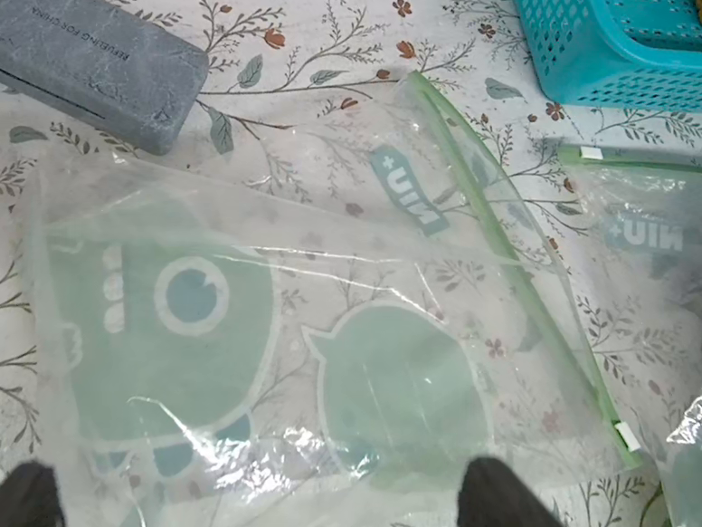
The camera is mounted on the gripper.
The camera's distance to the point at x=452, y=416 comes out to 15.1 in.
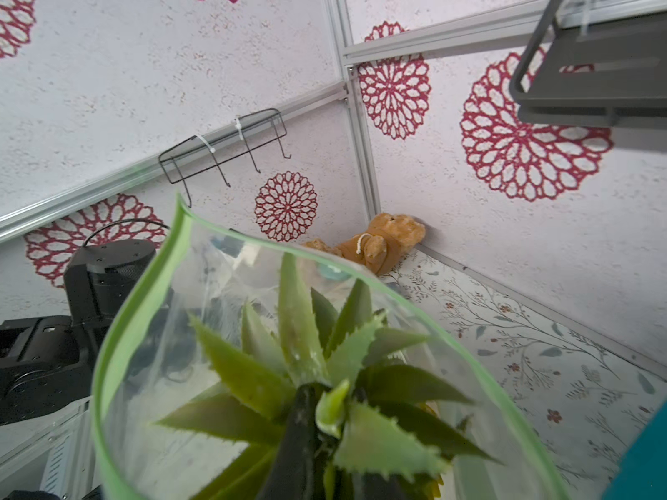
The camera's distance to the point at x=532, y=101 comes out to 11.6 in.
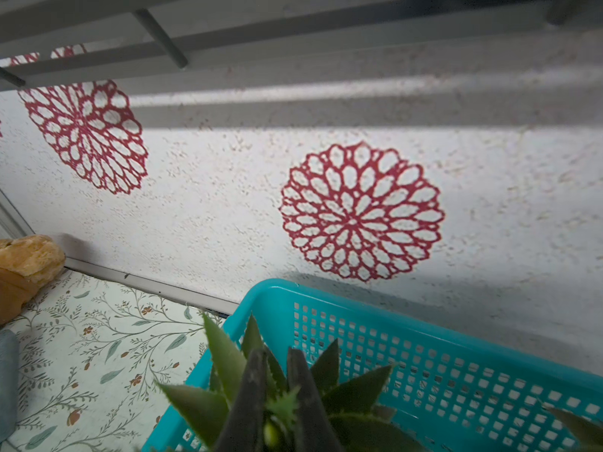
The camera's distance to the point at x=201, y=342 comes out to 14.4 in.
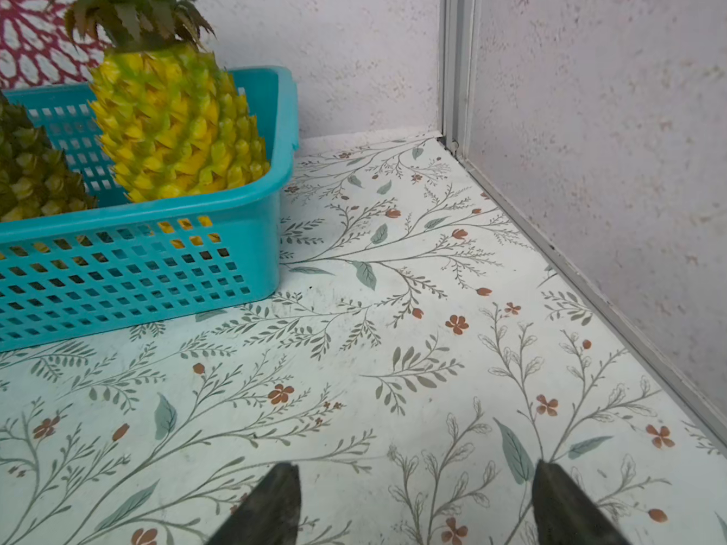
The camera's distance to the point at x=310, y=57 comes out to 18.8 in.
